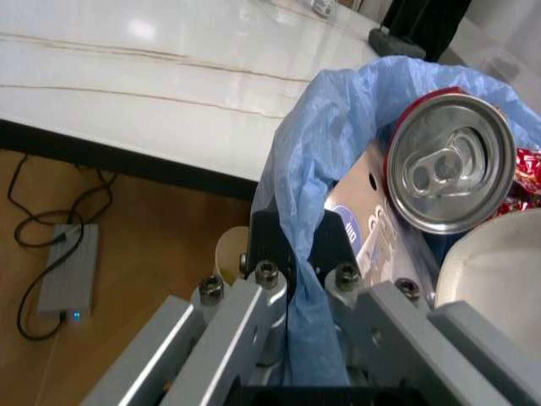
Does the blue bag @ 338,143 lie beyond 7cm of the camera? Yes or no?
Yes.

How far apart, point to point, are pixel 313,17 and the blue bag @ 338,143, in cm? Just the number.
70.5

How much further from the camera does pixel 46,339 appear to be than pixel 68,120, in cm? Just the number.
52.9

How far does the camera sit from pixel 205,17, in cm? Just the number.
50.9

